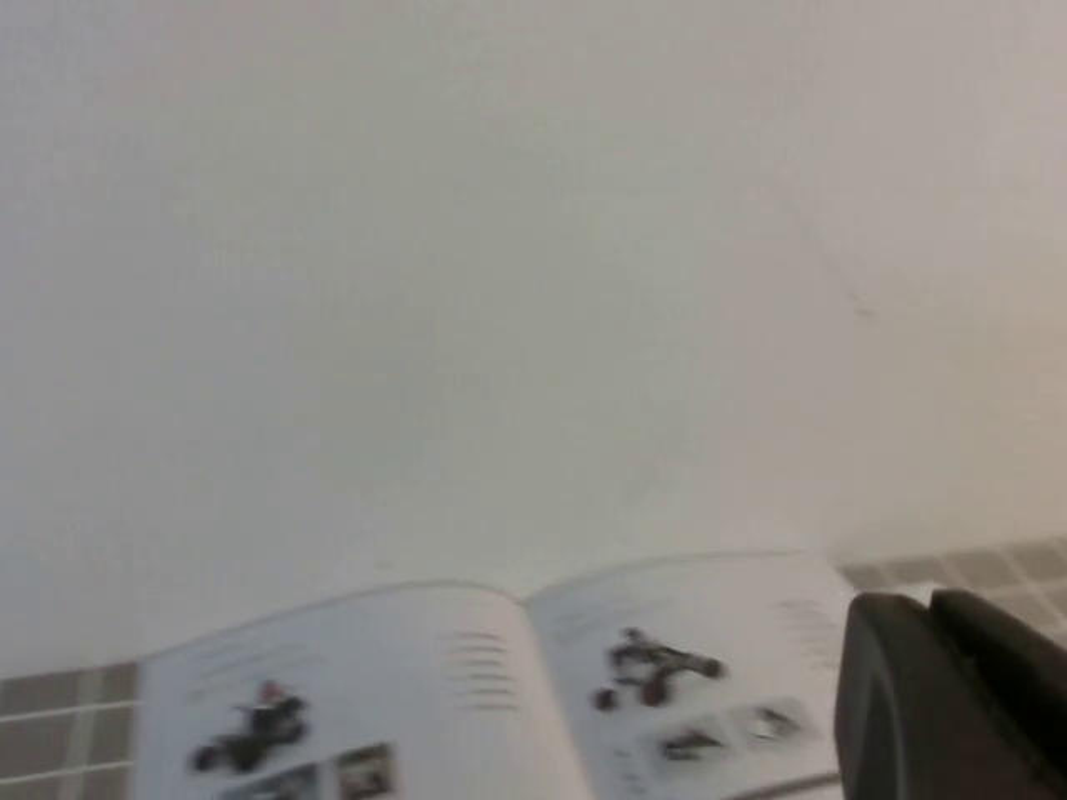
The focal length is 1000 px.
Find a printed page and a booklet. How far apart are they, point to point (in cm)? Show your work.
Printed page: pixel (402, 692), depth ≈ 52.4 cm
Booklet: pixel (676, 679), depth ≈ 55.5 cm
Offset across the image ≈ 14.6 cm
Depth offset = 55.5 − 52.4 = 3.1 cm
Distance = √(offset across the image² + depth offset²) = √(14.6² + 3.1²) = 14.9 cm
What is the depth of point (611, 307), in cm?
50.8
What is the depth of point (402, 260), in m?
0.46
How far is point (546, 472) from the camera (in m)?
0.56
